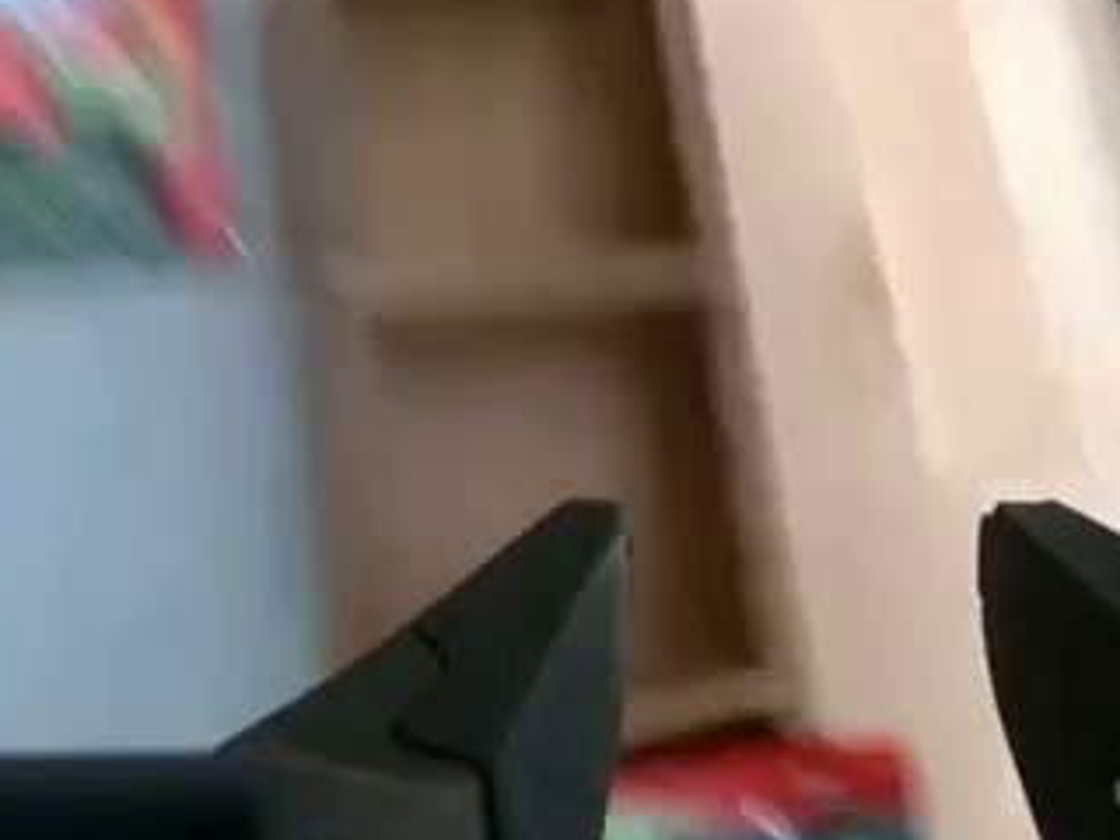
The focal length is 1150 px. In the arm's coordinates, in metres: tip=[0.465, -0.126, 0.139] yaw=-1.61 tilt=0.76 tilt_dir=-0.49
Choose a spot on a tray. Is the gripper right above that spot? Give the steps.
Tray: pixel (502, 295)
Spot straight below the gripper: (480, 619)
Offset right in the image ~ -0.011 m
Offset up in the image ~ 0.051 m
Image right, in the arm's axes = (cos(yaw), sin(yaw)) = (cos(-1.61), sin(-1.61)) = (-0.039, -0.999)
Image up, in the arm's axes = (-sin(yaw), cos(yaw)) = (0.999, -0.039)
Move = offset right * image right + offset up * image up = -0.011 * (-0.039, -0.999) + 0.051 * (0.999, -0.039) = (0.051, 0.009) m
New position = tip + move = (0.465, -0.126) + (0.051, 0.009) = (0.516, -0.117) m
Distance to move = sqrt(0.051**2 + 0.009**2) = 0.052 m
Lined up (within 0.02 m)? 0.052 >= 0.02, so no
